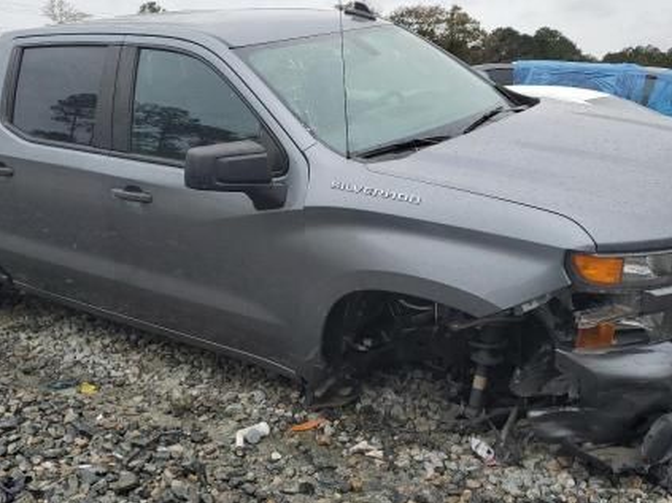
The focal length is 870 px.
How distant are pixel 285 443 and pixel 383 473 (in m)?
0.50

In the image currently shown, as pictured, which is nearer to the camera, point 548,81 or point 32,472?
point 32,472

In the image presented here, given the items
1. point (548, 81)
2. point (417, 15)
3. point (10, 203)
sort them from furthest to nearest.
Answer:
point (417, 15) → point (548, 81) → point (10, 203)

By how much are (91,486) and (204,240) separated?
1127 mm

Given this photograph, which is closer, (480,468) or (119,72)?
(480,468)

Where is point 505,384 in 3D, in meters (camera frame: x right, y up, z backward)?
(0.70, -0.55, -3.62)

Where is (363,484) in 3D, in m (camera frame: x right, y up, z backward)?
(0.11, -0.92, -3.44)

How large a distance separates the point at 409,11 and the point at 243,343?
1291 inches

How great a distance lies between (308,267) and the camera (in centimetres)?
351

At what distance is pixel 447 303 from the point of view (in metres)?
3.14

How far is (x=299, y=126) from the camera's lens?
3590 mm

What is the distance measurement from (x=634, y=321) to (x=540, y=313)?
12.4 inches

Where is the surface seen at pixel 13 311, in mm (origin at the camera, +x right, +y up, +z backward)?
(-2106, -394, -5664)

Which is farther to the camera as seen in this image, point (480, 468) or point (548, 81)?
point (548, 81)

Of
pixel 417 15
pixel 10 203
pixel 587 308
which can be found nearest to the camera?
pixel 587 308

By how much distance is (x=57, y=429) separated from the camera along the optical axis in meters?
3.96

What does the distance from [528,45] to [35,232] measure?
29369mm

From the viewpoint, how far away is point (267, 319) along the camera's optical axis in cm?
375

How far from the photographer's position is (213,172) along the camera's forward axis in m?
3.29

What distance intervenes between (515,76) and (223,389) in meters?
9.47

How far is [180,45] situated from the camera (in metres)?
3.98

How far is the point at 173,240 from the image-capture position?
395 centimetres

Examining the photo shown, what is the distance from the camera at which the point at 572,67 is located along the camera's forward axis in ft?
39.1
